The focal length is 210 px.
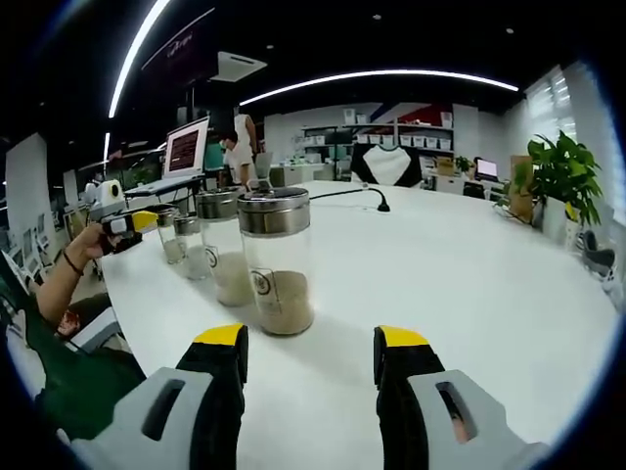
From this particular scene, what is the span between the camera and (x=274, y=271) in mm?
140

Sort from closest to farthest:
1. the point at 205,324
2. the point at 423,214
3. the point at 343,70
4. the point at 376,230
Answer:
1. the point at 205,324
2. the point at 376,230
3. the point at 423,214
4. the point at 343,70

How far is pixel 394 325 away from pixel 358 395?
81 millimetres

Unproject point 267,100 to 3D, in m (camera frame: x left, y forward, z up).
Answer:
(1.180, 4.710, 3.690)

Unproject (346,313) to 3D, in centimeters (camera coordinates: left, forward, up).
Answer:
(-3.6, 19.5, -7.9)

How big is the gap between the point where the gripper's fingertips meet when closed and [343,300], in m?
0.093

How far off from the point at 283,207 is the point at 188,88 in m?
0.846

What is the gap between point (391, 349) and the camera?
0.260 feet

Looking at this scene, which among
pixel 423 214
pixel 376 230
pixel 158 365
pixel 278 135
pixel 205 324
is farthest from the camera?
pixel 278 135

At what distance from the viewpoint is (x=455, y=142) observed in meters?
3.491

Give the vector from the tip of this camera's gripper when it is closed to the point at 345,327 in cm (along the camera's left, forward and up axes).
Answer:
(-2.1, 4.9, -3.0)

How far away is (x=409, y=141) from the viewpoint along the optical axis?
404.6 centimetres

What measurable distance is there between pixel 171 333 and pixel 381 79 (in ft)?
17.124

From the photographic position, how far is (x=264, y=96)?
3.653 meters

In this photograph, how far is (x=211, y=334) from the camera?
0.271ft

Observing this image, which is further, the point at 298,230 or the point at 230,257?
the point at 230,257

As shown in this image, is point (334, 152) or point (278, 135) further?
point (278, 135)

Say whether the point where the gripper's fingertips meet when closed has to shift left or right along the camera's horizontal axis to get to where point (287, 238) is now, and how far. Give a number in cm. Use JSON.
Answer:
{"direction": "left", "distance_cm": 2.7}

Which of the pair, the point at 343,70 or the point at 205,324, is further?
the point at 343,70

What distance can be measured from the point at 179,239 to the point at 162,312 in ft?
0.321

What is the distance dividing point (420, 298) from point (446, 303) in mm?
34

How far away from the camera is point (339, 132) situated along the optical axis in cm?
362.1

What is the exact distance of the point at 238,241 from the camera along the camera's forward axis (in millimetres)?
186

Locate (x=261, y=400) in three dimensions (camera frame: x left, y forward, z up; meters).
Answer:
(0.034, 0.107, -0.115)

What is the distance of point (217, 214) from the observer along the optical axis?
0.173 m

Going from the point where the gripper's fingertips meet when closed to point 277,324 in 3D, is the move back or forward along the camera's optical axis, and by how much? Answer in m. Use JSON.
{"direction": "forward", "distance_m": 0.034}

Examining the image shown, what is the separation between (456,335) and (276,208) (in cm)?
19.5
